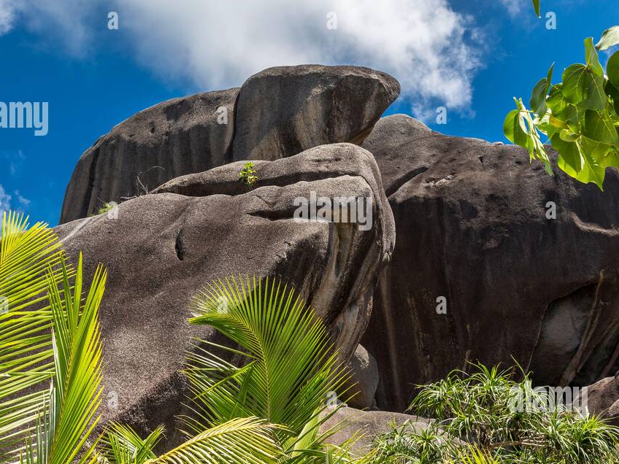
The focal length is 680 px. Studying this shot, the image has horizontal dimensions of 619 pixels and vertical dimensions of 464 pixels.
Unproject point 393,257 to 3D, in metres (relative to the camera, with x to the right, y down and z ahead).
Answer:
(1.99, 0.61, 15.88)

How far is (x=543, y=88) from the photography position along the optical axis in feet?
5.13

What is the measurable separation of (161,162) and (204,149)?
49.9 inches

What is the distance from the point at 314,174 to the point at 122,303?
3.37 m

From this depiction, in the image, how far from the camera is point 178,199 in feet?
31.5

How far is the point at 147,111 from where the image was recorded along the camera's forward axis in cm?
1823

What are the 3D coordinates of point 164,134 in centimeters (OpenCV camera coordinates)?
(-368, -248, 1738)

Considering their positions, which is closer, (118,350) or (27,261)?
(27,261)

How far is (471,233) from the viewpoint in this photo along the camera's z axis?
15.5m

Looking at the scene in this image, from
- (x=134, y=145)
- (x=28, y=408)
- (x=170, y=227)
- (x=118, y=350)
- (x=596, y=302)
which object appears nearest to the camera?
(x=28, y=408)

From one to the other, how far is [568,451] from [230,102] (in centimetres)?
1217

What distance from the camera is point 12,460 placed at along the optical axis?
2.29 m

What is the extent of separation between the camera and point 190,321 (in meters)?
3.99

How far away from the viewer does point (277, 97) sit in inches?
613

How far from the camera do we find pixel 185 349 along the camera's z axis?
284 inches

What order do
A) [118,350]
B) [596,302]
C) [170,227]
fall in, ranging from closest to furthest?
[118,350] → [170,227] → [596,302]

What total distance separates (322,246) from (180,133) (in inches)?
380

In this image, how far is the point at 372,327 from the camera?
627 inches

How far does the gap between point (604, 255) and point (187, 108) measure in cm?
1070

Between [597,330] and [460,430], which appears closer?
[460,430]

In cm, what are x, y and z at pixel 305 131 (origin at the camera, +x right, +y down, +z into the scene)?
(-9, -223, 1511)

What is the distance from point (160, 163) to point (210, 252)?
9369 mm

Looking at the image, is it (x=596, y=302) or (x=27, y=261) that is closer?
(x=27, y=261)
